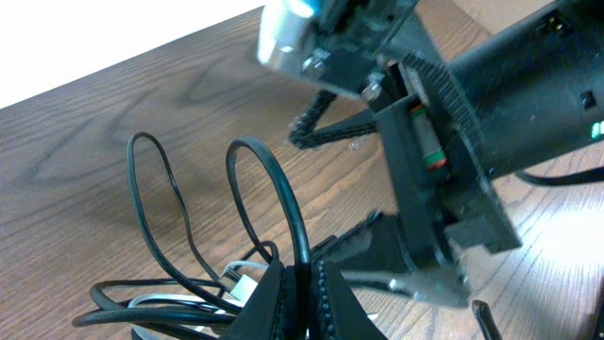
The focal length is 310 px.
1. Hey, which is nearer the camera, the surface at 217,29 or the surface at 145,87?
surface at 145,87
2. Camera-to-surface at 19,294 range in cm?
29.2
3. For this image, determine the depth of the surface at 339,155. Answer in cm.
46.0
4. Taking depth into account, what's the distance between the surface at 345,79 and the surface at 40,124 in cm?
42.1
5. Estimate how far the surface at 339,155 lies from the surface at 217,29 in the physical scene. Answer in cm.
29.3
